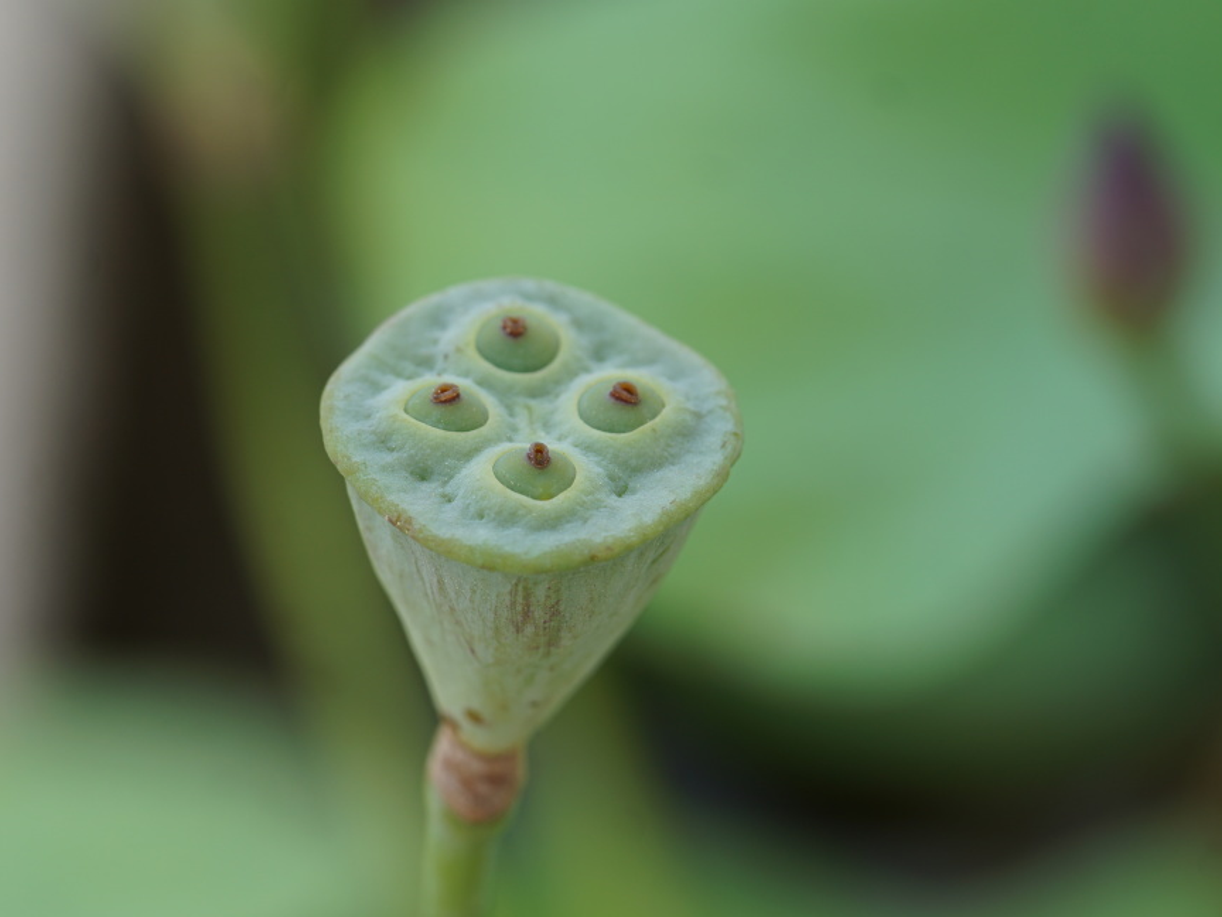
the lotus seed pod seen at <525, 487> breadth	4.1 centimeters
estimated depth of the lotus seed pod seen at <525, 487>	21.5 centimeters
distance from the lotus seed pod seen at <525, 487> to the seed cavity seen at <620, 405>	1.7 centimeters
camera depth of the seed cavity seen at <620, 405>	22.5 centimeters
